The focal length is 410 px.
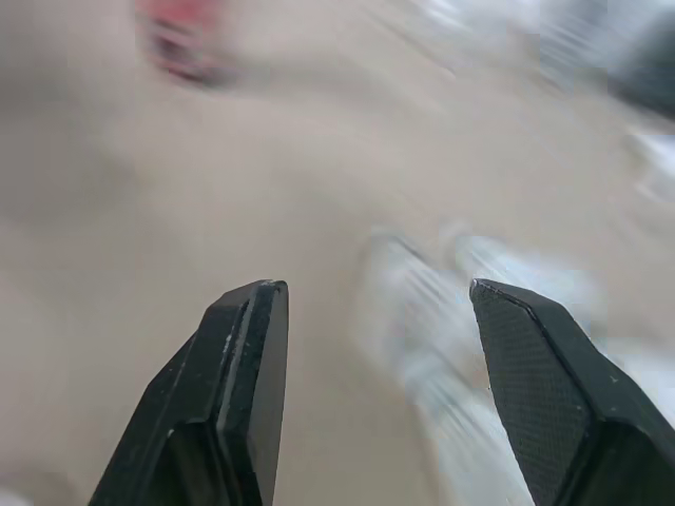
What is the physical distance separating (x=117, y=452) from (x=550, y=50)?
532 mm

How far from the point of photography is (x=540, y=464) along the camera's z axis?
6.9 centimetres

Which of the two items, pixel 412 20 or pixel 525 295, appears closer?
pixel 525 295

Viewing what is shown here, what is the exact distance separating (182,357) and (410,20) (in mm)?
470

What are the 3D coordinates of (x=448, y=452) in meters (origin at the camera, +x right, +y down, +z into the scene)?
(0.049, 0.086, 0.179)

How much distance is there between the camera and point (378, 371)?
0.20m

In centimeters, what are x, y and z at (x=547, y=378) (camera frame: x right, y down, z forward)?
(3.5, 2.0, 6.7)

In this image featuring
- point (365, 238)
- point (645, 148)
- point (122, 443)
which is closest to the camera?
point (122, 443)

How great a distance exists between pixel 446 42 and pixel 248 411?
457mm

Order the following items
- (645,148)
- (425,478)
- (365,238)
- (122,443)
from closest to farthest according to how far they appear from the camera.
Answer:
(122,443) → (425,478) → (365,238) → (645,148)

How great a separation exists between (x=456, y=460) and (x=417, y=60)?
38.3 centimetres

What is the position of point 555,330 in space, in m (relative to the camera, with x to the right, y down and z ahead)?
(0.038, 0.013, 0.071)

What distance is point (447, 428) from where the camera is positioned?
18.6cm

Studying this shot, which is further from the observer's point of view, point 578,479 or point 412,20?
point 412,20

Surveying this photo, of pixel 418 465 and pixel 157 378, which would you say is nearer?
pixel 157 378

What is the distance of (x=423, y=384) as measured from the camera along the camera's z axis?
0.649 ft

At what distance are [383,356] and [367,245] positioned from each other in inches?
2.81

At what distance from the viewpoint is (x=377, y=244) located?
9.76 inches

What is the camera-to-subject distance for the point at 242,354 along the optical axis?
0.07 metres

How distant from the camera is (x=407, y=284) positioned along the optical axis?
9.11 inches

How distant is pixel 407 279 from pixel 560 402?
16.9cm

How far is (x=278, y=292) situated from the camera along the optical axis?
0.09 meters

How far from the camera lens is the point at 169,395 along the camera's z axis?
0.198 ft
